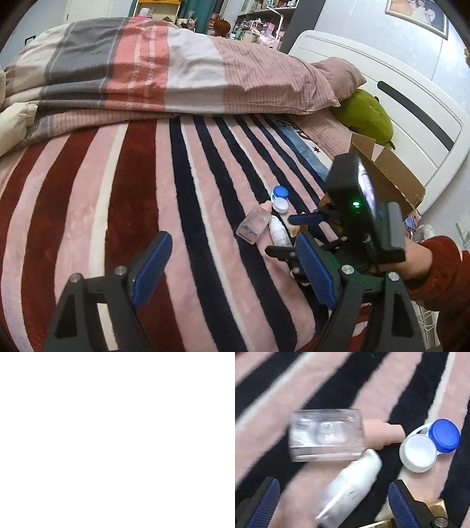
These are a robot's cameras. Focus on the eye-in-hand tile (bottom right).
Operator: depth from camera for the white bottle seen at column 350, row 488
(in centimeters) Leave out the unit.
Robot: 12.4
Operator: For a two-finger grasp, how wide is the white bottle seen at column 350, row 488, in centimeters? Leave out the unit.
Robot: 2.3
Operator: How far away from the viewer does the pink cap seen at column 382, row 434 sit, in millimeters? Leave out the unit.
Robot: 146
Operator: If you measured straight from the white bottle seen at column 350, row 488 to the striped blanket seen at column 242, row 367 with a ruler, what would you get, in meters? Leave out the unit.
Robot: 0.162
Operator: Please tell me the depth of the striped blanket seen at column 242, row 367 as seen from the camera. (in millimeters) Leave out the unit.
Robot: 186
